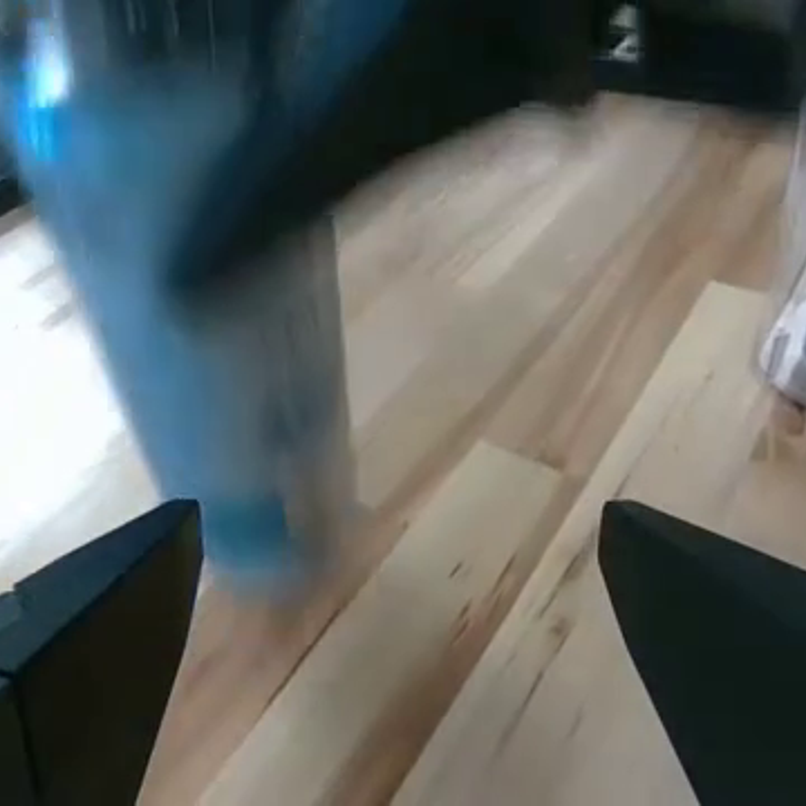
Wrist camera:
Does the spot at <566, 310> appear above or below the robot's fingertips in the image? Above
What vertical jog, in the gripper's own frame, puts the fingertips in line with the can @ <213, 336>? 22 mm up
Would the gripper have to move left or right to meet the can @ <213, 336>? Left
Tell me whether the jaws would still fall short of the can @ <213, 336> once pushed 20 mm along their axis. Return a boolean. True
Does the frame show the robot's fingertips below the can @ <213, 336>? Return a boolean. True
